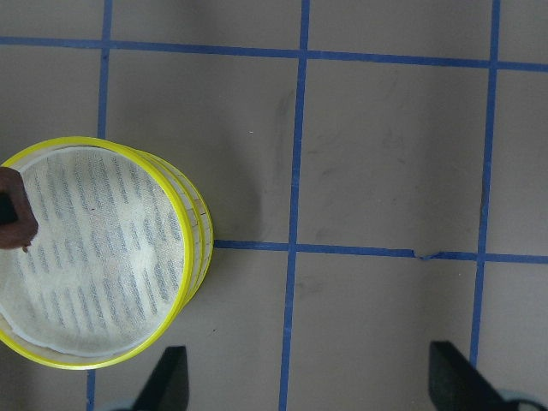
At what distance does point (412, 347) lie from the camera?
1.634 ft

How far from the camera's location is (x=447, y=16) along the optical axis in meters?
0.483

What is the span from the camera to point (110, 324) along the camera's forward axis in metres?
0.408

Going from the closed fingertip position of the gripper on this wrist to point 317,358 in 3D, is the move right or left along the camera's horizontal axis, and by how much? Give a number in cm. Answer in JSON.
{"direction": "right", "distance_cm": 3.7}

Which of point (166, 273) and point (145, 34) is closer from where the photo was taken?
point (166, 273)

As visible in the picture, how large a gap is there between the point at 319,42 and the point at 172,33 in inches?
7.09

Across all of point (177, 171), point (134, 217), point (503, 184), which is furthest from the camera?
point (503, 184)

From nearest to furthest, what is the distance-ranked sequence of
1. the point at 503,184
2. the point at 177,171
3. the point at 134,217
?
the point at 134,217 → the point at 177,171 → the point at 503,184

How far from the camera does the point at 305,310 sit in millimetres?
496

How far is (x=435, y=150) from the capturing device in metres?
0.489

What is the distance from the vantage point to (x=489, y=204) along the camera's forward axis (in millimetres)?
492

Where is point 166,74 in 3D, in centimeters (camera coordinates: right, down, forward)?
(-13.8, -15.8, 48.4)

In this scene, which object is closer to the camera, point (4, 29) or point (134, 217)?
point (134, 217)

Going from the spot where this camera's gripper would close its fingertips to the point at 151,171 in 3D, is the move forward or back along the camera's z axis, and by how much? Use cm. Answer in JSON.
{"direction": "forward", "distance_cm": 20.6}

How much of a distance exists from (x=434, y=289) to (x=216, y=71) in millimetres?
383

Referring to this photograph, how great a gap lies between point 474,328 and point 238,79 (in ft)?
1.407

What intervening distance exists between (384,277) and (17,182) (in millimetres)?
401

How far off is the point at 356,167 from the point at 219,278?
219mm

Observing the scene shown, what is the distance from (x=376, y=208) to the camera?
0.491 metres

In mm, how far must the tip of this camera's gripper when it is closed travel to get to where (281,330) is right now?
351

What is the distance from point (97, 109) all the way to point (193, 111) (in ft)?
0.390

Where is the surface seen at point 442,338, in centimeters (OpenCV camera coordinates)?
(20.6, 17.1, 49.8)

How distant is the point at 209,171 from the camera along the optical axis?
0.489m

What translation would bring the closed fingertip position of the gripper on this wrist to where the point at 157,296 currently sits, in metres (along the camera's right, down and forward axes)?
(-0.136, 0.036, 0.247)

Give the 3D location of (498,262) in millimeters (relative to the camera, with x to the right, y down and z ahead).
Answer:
(275, 75, 494)

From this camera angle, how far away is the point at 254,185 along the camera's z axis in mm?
490
